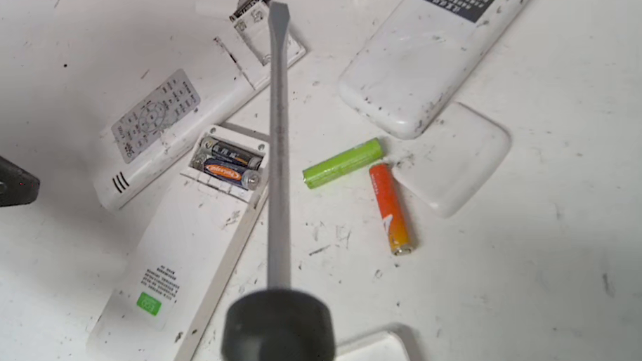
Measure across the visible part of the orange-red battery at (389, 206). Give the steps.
True size ≈ 4.3 cm
Opposite edges: (376, 164), (405, 254)
Apparent size = √((405 − 376)² + (254 − 164)²) = 95 px
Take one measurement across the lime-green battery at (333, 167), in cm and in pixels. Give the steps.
True size ≈ 4.3 cm
Opposite edges: (304, 181), (381, 147)
Apparent size = √((381 − 304)² + (181 − 147)²) = 84 px
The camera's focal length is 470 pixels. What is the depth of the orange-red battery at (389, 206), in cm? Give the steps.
Distance from the camera = focal length × true size / apparent size = 470 × 4.3 / 95 = 21.3 cm
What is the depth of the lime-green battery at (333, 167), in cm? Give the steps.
Distance from the camera = focal length × true size / apparent size = 470 × 4.3 / 84 = 24.1 cm
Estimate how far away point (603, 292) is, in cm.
18.6
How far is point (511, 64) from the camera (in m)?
0.242
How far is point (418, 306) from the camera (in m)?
0.210
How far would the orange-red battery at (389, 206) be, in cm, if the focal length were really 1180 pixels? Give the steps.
Distance from the camera = focal length × true size / apparent size = 1180 × 4.3 / 95 = 53.4 cm
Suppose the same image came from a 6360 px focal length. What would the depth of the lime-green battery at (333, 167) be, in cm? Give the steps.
Distance from the camera = focal length × true size / apparent size = 6360 × 4.3 / 84 = 325.6 cm
